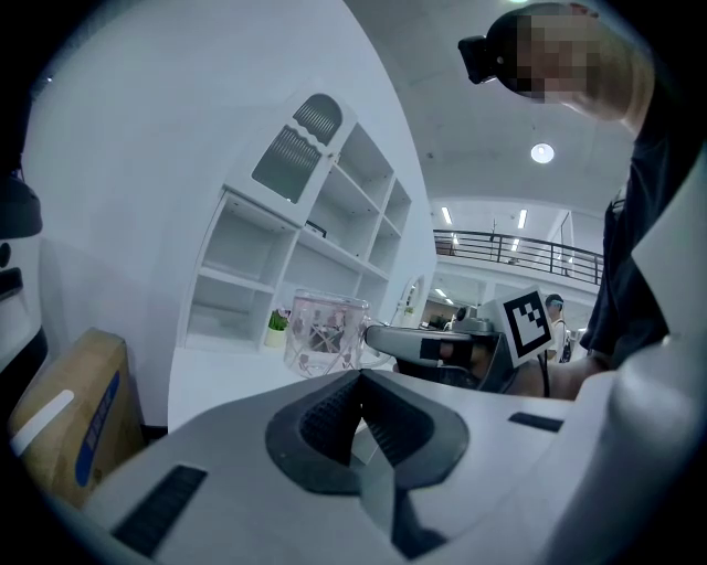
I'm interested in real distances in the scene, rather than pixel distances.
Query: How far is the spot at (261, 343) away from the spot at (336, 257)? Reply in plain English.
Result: That's roughly 583 millimetres.
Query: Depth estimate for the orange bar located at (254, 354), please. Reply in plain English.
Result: I can't tell, because I don't see any orange bar.
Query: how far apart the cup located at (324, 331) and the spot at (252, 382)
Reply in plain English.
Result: About 435 millimetres apart.
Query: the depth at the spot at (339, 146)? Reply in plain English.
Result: The spot at (339, 146) sits about 589 millimetres away.
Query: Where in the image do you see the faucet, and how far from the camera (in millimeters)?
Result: No faucet in view, so I can't say.
